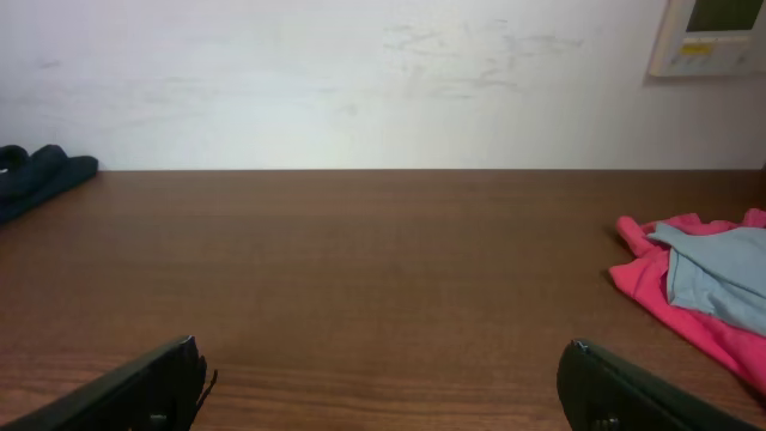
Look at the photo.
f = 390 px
1. How far are the pincers' tips from the red garment seen at column 730, row 343? [inches]
13 in.
2. How much approach distance remains between the fingertips and the grey-blue garment seen at column 716, row 274? [inches]
9 in.
3. By how much, and which way, is the grey-blue garment seen at column 716, row 274 off to the side of the gripper? [inches]
12 in right.
